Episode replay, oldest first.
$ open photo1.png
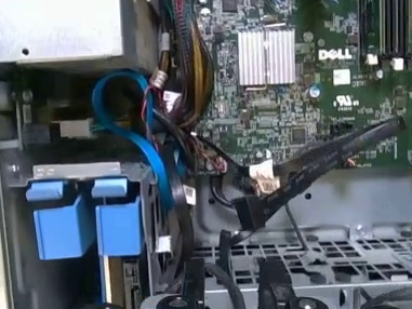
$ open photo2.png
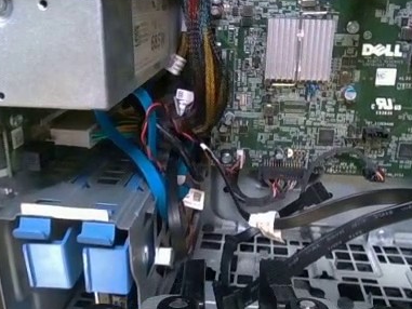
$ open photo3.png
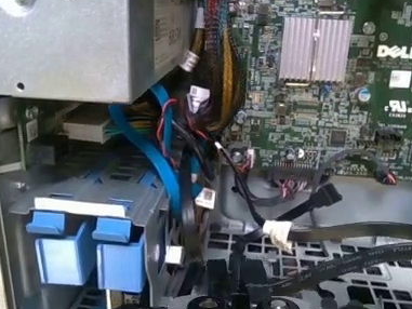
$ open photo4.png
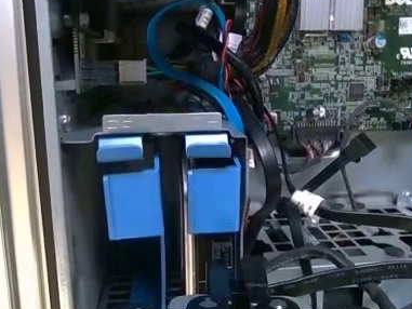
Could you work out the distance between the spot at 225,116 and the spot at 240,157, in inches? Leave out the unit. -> 1.7
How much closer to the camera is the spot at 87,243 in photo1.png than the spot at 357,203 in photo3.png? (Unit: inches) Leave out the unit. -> 4.7
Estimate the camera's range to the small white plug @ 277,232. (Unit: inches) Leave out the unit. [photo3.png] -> 9.1
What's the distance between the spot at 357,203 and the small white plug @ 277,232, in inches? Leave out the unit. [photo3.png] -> 5.3
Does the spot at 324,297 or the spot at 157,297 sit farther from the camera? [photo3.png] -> spot at 324,297
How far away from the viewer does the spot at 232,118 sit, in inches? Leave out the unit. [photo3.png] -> 9.9
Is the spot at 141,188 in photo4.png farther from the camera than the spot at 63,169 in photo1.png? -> No.
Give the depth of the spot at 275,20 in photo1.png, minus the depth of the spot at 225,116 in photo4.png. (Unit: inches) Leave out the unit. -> 4.9
